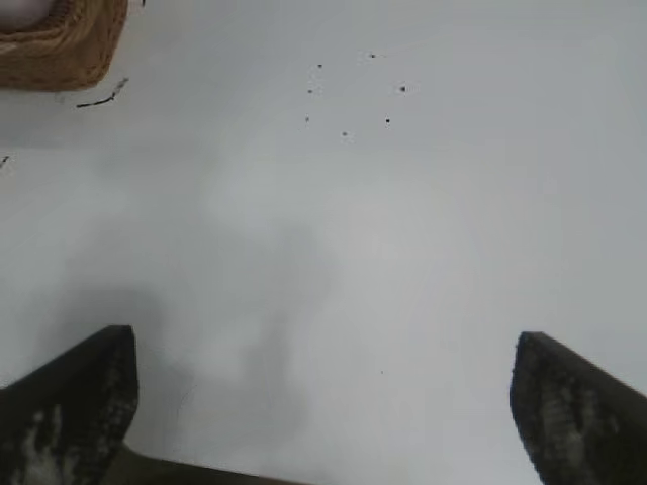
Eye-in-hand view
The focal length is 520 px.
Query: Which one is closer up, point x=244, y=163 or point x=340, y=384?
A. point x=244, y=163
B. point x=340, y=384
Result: B. point x=340, y=384
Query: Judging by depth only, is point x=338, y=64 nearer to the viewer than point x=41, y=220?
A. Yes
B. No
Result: B. No
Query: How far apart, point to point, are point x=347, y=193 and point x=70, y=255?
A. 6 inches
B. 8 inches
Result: B. 8 inches
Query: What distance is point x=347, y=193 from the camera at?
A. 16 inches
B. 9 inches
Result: A. 16 inches
